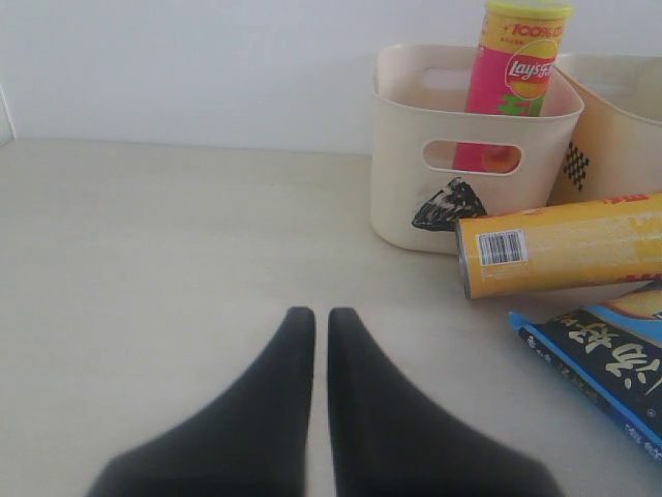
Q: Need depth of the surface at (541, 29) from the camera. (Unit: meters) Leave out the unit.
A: 0.402
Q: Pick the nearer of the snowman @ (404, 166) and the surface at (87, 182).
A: not in view
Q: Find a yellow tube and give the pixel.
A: (565, 250)
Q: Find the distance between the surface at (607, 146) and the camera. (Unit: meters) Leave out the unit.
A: 0.429
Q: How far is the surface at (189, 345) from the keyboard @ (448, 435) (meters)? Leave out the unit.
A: can't see any keyboard
